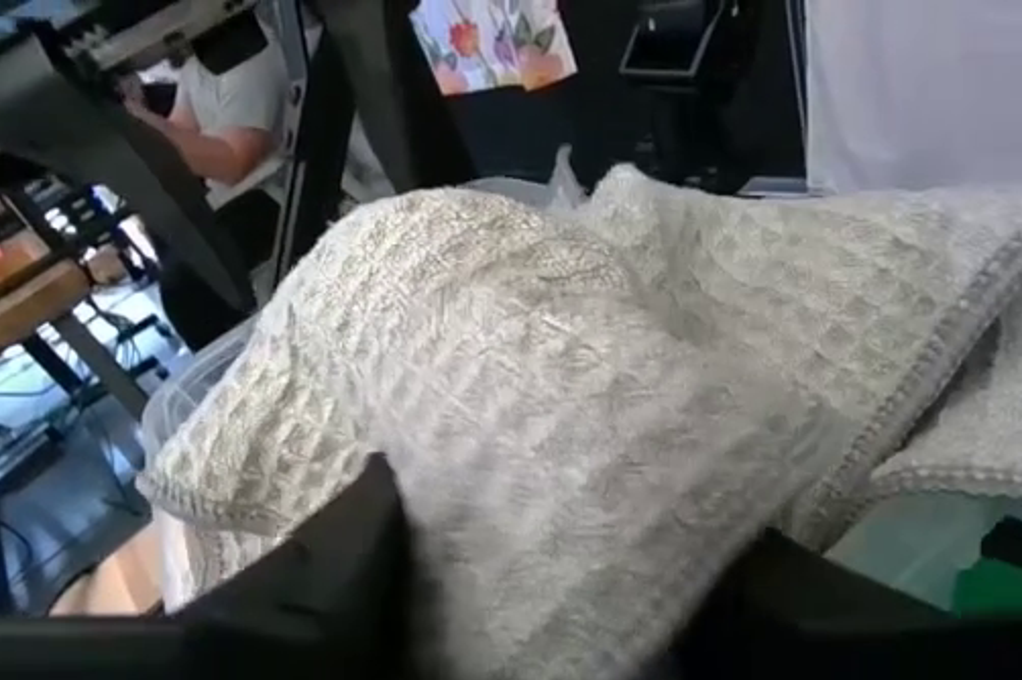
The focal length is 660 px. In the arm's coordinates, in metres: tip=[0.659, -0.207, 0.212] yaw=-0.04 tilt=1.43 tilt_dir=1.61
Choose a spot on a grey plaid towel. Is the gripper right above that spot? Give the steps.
Grey plaid towel: pixel (562, 387)
Spot straight below the gripper: (506, 488)
Offset right in the picture ≈ 0.018 m
Offset up in the picture ≈ -0.016 m (as if seen from straight overhead; perspective puts the point's pixel above the landing spot)
Picture right, in the arm's axes = (cos(yaw), sin(yaw)) = (cos(-0.04), sin(-0.04)) = (0.999, -0.040)
Picture up, in the arm's axes = (-sin(yaw), cos(yaw)) = (0.040, 0.999)
Move = offset right * picture right + offset up * picture up = 0.018 * (0.999, -0.040) + (-0.016) * (0.040, 0.999) = (0.017, -0.017) m
Target = tip + move = (0.659, -0.207) + (0.017, -0.017) = (0.676, -0.224) m
Distance to move = sqrt(0.017^2 + (-0.017)^2) = 0.024 m
Lined up (within 0.02 m)? 0.024 >= 0.02, so no
